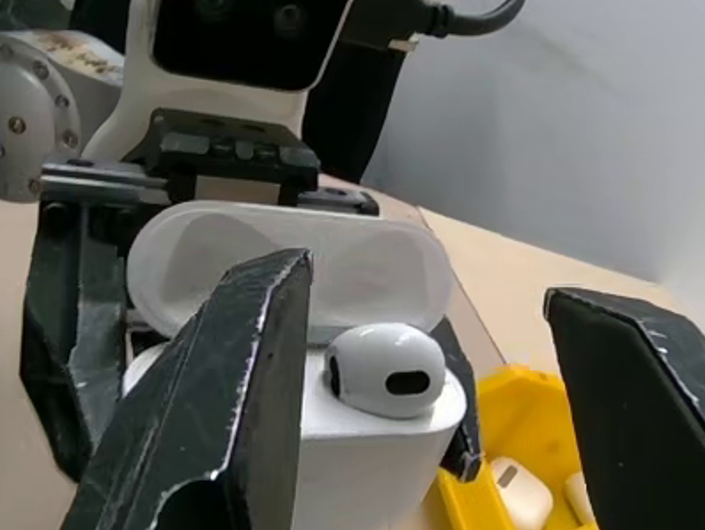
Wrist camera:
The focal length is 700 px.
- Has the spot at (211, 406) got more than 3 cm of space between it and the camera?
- Yep
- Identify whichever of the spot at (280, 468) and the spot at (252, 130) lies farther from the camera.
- In this photo, of the spot at (280, 468) and the spot at (252, 130), the more distant one is the spot at (252, 130).
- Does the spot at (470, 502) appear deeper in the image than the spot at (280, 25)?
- Yep
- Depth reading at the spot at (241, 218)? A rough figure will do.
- Looking through the camera, the spot at (241, 218) is about 12 cm away.
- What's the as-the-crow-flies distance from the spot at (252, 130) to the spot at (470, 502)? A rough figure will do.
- Taking depth into account, the spot at (252, 130) and the spot at (470, 502) are 23 cm apart.
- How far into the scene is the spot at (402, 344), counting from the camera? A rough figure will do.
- The camera is separated from the spot at (402, 344) by 11 cm.
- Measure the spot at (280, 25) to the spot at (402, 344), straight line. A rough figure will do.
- The real-world distance between the spot at (280, 25) and the spot at (402, 344) is approximately 8 cm.
